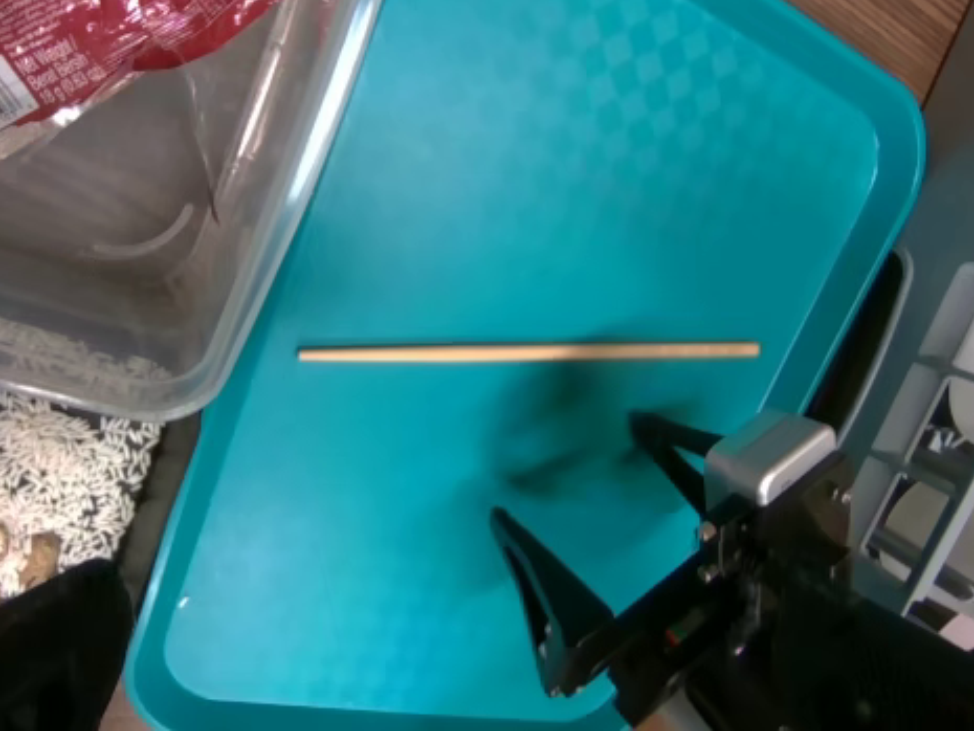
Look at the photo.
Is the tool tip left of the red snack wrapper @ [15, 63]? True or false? false
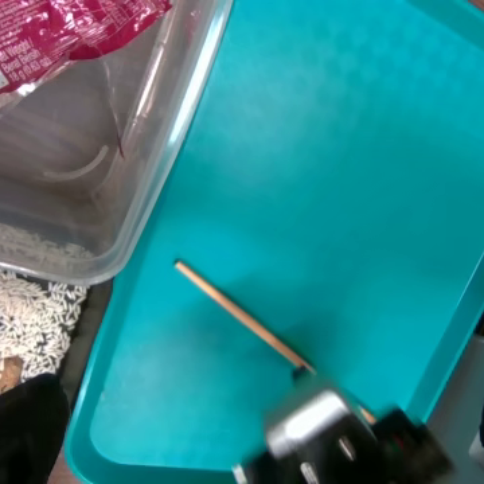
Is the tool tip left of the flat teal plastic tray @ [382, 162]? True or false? true
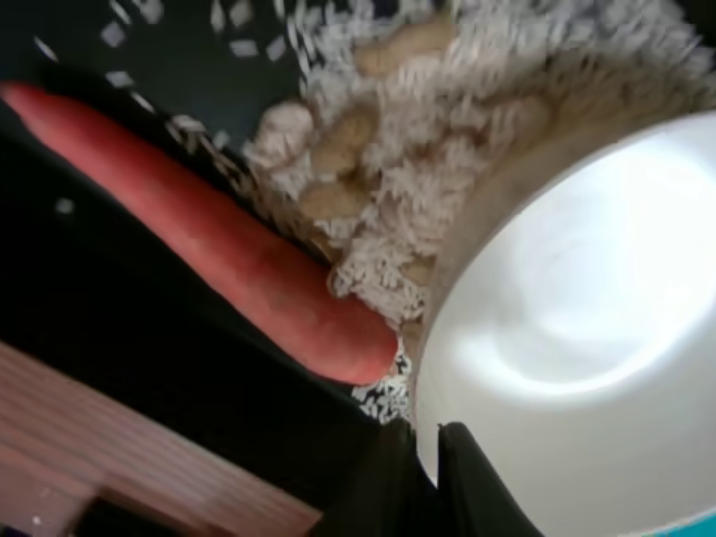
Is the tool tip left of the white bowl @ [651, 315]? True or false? true
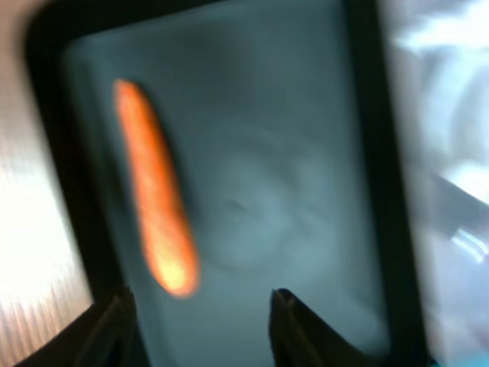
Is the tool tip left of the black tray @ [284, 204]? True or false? true
